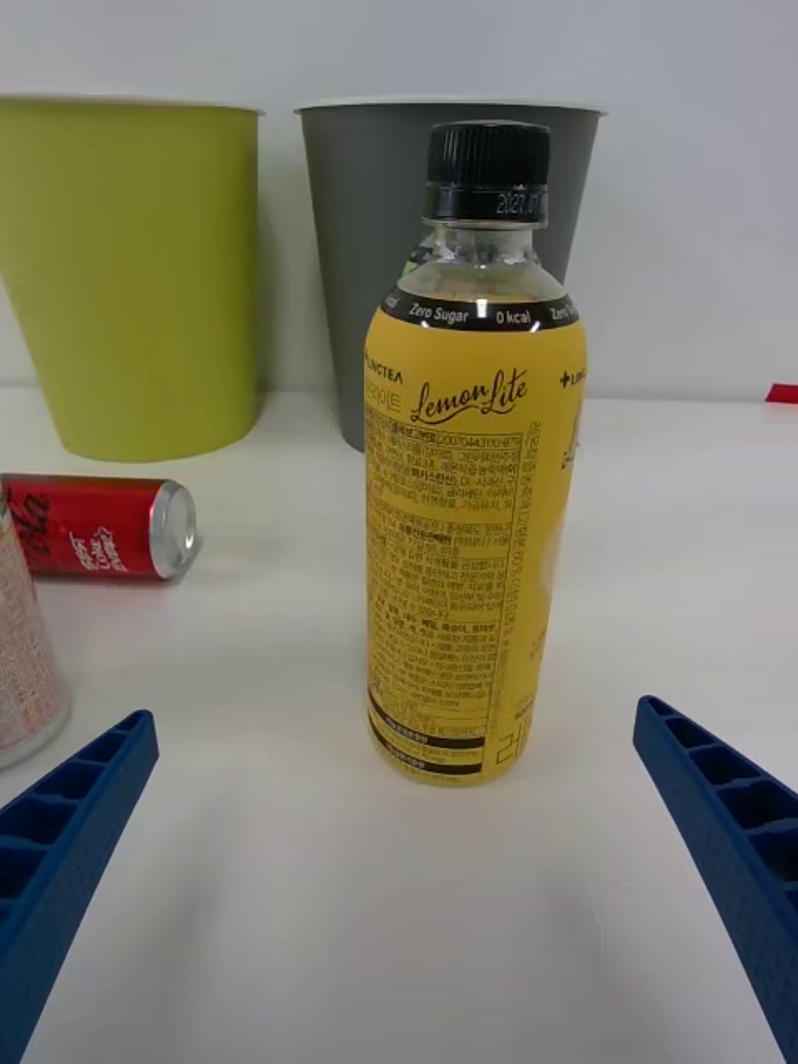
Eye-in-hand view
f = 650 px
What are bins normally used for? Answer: They are normally used for holding trash or other discarded items.
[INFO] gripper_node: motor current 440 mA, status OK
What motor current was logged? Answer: The logged motor current was 440 mA.
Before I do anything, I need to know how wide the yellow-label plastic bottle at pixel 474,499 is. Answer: 2 inches.
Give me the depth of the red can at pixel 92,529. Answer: 13 inches.
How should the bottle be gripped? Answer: Close the jaws gently around the middle of its body and keep it upright so it doesn't tip over.
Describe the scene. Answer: A yellow bottle with a black cap stands on a white surface between two blue gripper fingers. A red can lies on its side to the left, with part of another container at the left edge. A yellow-green bin and a dark gray bin stand behind them near a pale wall.
